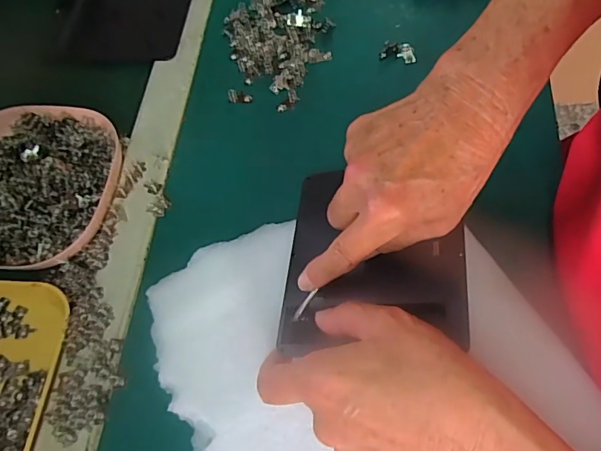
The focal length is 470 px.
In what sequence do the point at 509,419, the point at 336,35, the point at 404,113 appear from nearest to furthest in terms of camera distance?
1. the point at 509,419
2. the point at 404,113
3. the point at 336,35

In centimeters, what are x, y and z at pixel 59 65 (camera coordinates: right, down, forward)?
(-22.3, -14.8, 45.2)

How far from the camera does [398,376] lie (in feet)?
0.71

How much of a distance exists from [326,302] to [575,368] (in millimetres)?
157

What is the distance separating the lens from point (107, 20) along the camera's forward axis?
468mm

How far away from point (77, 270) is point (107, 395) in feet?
0.29

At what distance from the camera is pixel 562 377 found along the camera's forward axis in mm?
279

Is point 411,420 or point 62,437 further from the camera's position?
point 62,437

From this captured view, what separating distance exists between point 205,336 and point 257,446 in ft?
0.24

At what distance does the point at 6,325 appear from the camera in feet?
1.13

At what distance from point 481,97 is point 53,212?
11.78 inches

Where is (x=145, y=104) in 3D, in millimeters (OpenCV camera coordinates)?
(-131, -103, 411)

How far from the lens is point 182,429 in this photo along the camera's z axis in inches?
11.40

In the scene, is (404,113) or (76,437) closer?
(404,113)

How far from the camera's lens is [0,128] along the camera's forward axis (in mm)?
402

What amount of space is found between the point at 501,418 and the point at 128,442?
0.22m

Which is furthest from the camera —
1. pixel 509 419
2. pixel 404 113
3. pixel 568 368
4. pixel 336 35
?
pixel 336 35

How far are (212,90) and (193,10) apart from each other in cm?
10.3

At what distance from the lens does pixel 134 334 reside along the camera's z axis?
32.2 centimetres

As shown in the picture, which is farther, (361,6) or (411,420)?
(361,6)

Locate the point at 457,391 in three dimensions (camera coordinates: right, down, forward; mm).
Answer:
(70, 74, 207)

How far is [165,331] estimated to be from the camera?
0.31 metres

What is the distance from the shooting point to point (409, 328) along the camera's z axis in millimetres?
231
